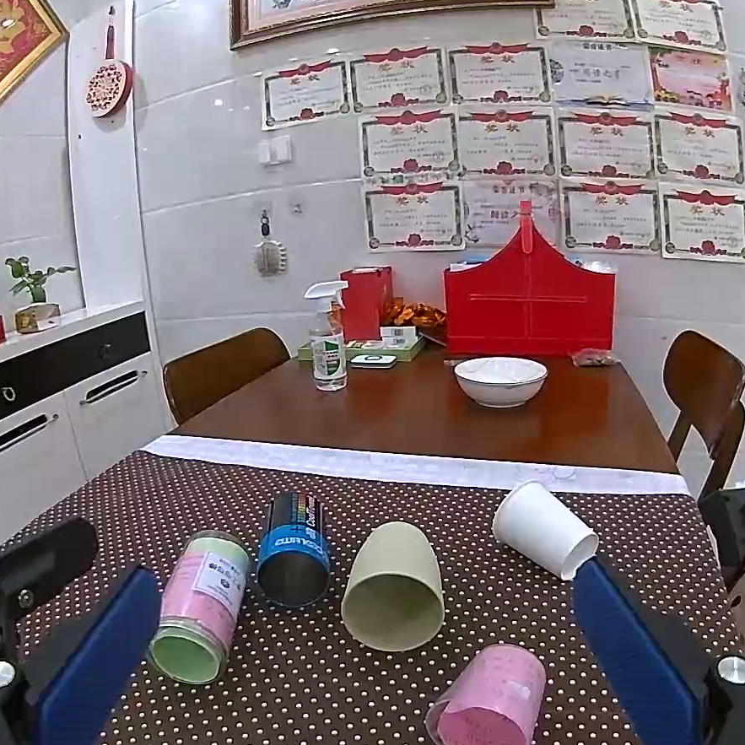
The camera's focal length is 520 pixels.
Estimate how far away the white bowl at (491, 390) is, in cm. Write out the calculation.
Physical size ≈ 14.7 cm
Opposite edges: (459, 382), (543, 382)
Size in the image = 543 - 459 = 84 px
Depth = focal length × physical size / size in the image = 520 × 14.7 / 84 = 91.0 cm
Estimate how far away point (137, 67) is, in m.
1.401
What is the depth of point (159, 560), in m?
0.522
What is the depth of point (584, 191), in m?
1.187
